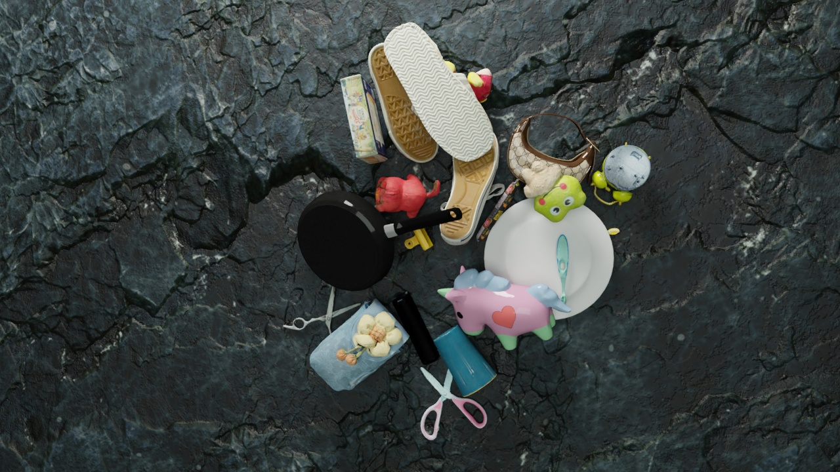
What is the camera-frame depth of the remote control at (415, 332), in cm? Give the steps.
Edges: (398, 293), (432, 363)
True span parallel to the image plane ≈ 15.6 cm
Apparent span = sqrt((432 - 398)^2 + (363 - 293)^2) = 78 px
Focal length ≈ 600 px
Depth = focal length * true span / apparent span = 600 * 15.6 / 78 = 120.0 cm
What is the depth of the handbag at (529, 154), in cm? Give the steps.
Edges: (507, 150), (598, 150)
True span parallel to the image plane ≈ 16.9 cm
Apparent span = 598 - 507 = 91 px
Depth = focal length * true span / apparent span = 600 * 16.9 / 91 = 111.4 cm
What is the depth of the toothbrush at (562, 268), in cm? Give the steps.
Edges: (563, 234), (562, 302)
True span parallel to the image plane ≈ 12.6 cm
Apparent span = sqrt((563 - 562)^2 + (302 - 234)^2) = 68 px
Depth = focal length * true span / apparent span = 600 * 12.6 / 68 = 111.2 cm
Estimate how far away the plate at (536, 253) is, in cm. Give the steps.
Edges: (502, 214), (606, 287)
True span parallel to the image plane ≈ 24.3 cm
Apparent span = sqrt((606 - 502)^2 + (287 - 214)^2) = 127 px
Depth = focal length * true span / apparent span = 600 * 24.3 / 127 = 114.8 cm
